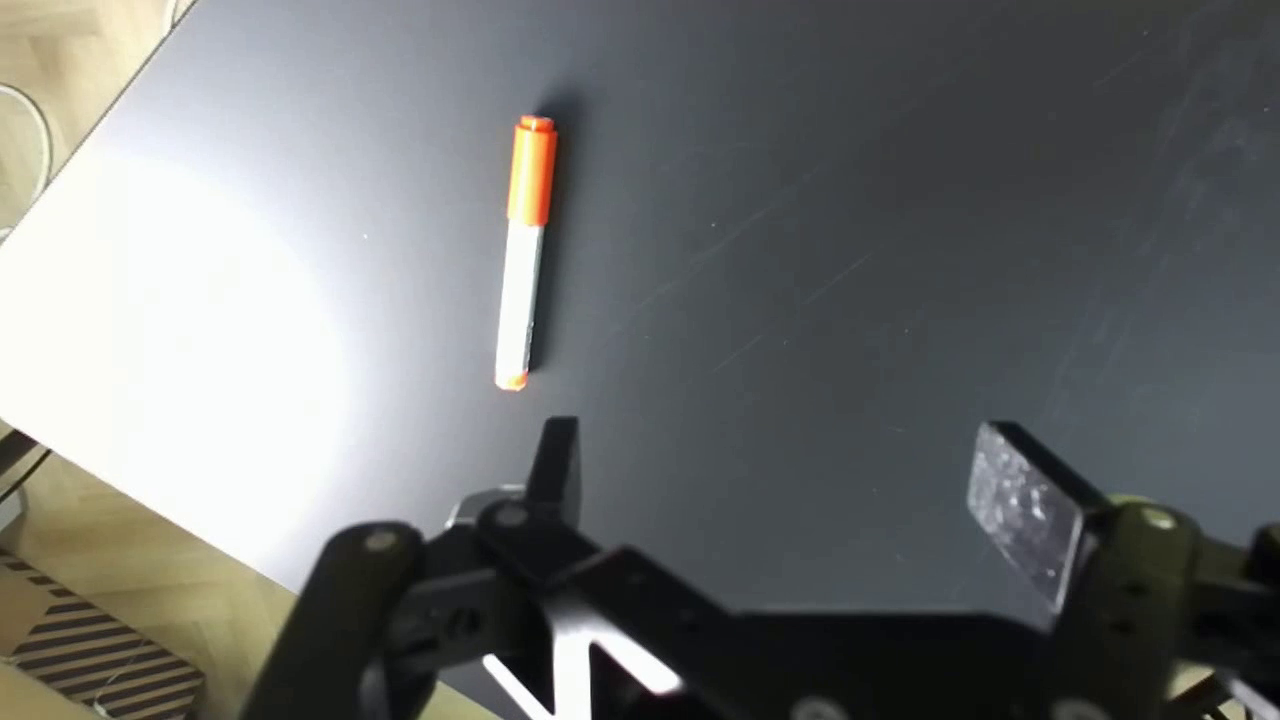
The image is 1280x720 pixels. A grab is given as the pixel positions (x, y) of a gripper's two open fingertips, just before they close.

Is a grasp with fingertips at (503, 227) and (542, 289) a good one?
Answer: No

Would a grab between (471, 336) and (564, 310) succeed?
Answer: Yes

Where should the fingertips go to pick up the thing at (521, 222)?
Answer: [[485, 254], [560, 263]]

